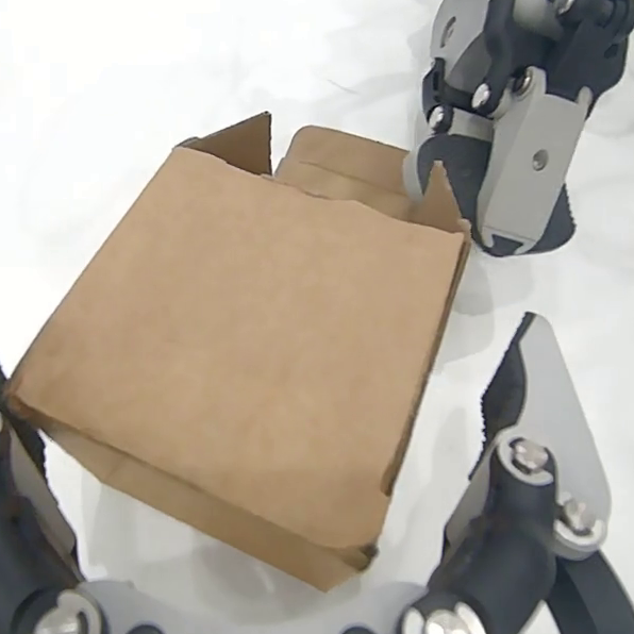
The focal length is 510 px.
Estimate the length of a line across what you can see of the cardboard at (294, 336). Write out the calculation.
Real size ≈ 7.7 cm
Edge pixels: (104, 244), (420, 398)
Size in pixels = √((420 − 104)² + (398 − 244)²) = 352 px
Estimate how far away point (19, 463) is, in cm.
8.6
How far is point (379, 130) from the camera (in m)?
0.259
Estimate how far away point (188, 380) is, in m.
0.097
